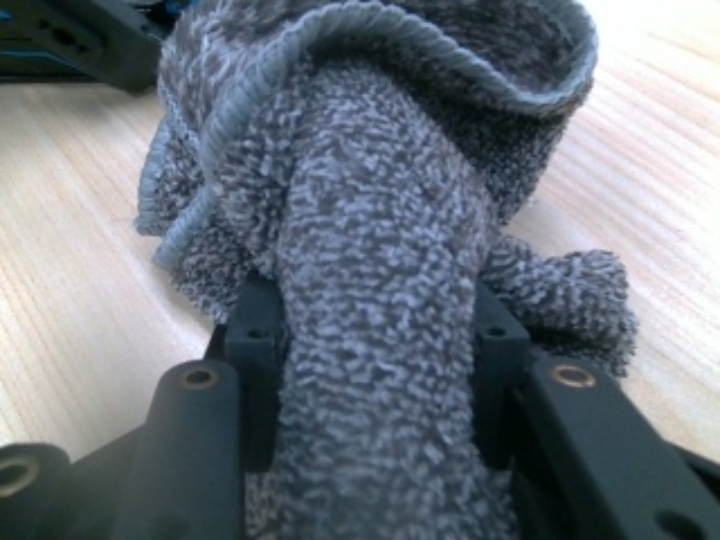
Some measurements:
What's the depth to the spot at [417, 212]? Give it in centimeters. approx. 7.8 centimeters
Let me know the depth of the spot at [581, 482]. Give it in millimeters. approx. 54 millimeters
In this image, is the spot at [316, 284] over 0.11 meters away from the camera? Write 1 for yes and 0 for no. 0
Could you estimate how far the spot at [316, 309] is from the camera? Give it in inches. approx. 2.8 inches
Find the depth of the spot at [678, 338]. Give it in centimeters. approx. 11.9 centimeters
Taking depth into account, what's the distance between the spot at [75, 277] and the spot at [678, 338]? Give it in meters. approx. 0.146 meters
